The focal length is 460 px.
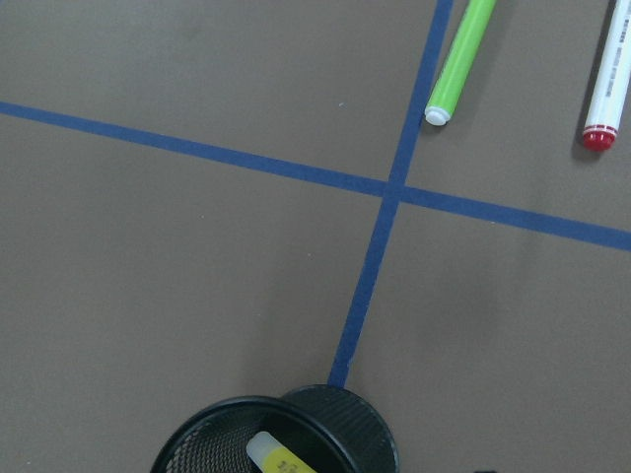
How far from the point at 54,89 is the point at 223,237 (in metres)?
0.203

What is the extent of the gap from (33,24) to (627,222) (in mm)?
462

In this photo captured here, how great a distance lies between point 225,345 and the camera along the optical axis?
0.278m

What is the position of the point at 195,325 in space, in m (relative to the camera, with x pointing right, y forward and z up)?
(-0.075, 0.286, -0.055)

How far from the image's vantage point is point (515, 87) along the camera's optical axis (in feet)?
0.858

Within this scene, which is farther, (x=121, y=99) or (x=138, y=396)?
(x=121, y=99)

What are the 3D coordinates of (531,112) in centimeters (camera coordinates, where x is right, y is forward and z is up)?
(12.1, 25.6, 7.0)

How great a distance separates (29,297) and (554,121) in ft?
1.187

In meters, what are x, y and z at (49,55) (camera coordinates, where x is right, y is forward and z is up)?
(-0.217, 0.373, 0.150)

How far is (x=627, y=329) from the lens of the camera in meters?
0.221

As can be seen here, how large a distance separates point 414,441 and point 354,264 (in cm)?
9.9

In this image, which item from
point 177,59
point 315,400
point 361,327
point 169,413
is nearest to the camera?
point 315,400

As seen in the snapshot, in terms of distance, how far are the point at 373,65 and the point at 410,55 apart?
24 mm

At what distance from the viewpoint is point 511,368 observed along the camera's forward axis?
232 millimetres

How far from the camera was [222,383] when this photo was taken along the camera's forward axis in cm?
27.4

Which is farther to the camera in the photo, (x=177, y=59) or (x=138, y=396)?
(x=177, y=59)

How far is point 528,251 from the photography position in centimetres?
24.1

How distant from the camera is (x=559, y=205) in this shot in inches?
9.51

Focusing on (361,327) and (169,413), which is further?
(169,413)

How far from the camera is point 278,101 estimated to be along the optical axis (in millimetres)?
303

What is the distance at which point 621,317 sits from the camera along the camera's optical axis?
22.3cm

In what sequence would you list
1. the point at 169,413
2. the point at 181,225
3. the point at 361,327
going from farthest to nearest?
the point at 181,225
the point at 169,413
the point at 361,327

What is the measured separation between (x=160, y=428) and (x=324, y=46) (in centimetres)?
26.4
